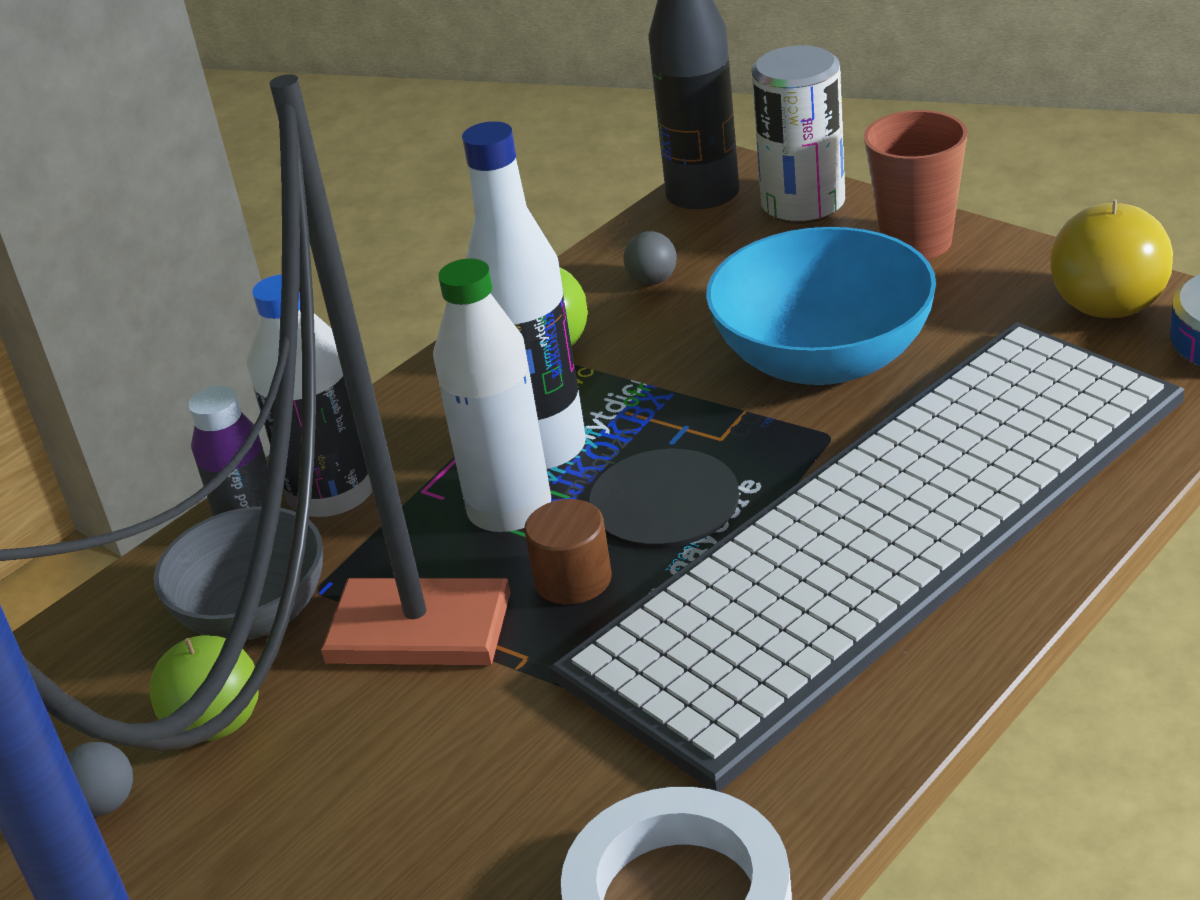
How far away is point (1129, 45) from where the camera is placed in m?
3.29

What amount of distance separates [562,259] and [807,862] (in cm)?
61.9

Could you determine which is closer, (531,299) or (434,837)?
(434,837)

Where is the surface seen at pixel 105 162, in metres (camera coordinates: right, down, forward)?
(-0.672, -0.391, 2.390)

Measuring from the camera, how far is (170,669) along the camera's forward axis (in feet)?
3.17

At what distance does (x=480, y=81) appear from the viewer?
3825mm

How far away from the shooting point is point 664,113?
136.5 cm

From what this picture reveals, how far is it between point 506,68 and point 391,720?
295.9 cm

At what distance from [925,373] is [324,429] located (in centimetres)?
40.5

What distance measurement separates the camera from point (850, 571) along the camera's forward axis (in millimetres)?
1017

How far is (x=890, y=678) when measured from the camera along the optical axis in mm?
969

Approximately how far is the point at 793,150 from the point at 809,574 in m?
0.42

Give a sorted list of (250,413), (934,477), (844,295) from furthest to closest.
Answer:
(250,413) → (844,295) → (934,477)

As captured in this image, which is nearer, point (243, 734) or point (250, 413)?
point (243, 734)

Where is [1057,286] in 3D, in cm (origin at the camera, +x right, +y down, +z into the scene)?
(31.5, -11.2, 120.9)

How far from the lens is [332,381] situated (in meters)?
1.09

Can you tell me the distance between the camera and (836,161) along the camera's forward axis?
1.34 m

